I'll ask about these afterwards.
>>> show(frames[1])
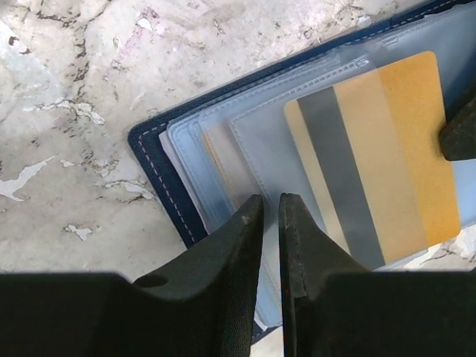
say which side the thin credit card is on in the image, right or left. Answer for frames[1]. right
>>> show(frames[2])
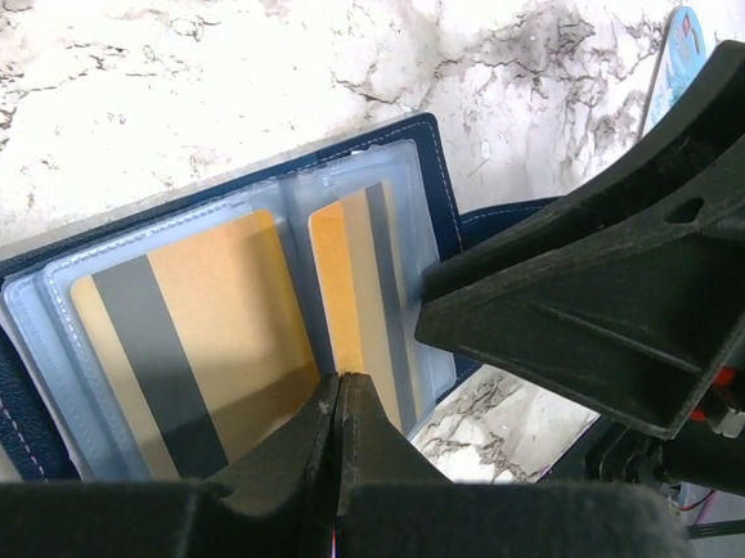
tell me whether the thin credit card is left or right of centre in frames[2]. left
